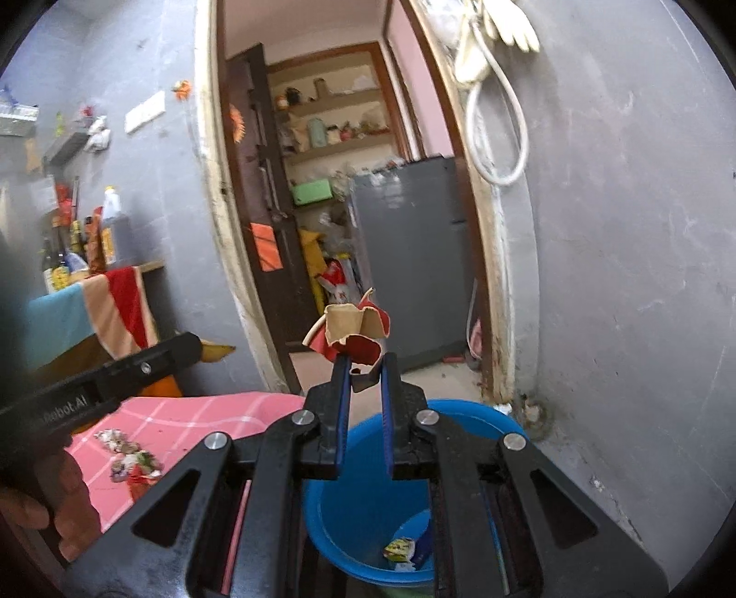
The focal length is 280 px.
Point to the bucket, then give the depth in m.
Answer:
[474,414], 0.331 m

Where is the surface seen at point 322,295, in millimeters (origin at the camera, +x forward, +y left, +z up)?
(1689, 243, -18)

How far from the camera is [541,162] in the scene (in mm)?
542

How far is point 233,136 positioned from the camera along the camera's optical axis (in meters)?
0.724

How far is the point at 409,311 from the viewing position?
1.130 metres

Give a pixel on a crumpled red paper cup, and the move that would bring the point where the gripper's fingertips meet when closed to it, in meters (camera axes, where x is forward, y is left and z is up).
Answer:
(354, 331), offset (-0.001, 0.005, 0.018)

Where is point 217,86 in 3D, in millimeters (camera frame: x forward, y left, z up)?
(612, 449, 635)

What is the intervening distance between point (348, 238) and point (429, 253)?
684 mm

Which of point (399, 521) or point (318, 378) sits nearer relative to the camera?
point (399, 521)

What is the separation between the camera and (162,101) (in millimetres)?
553

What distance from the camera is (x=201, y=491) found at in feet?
0.148

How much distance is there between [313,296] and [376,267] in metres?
0.624

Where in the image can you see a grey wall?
[621,276]

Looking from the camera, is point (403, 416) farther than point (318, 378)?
No

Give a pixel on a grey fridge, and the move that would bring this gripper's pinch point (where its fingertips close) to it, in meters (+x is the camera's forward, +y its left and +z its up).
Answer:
(414, 258), offset (0.951, -0.199, 0.169)

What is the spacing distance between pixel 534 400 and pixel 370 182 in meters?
0.974

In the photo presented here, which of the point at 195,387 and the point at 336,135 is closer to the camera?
the point at 195,387

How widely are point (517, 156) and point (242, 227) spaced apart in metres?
0.798

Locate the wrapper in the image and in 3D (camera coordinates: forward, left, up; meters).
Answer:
[216,352], at (0.152, 0.088, -0.036)

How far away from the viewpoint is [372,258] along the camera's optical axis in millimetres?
1067

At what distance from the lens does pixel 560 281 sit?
1.963 ft

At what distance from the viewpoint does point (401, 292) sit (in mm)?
1108
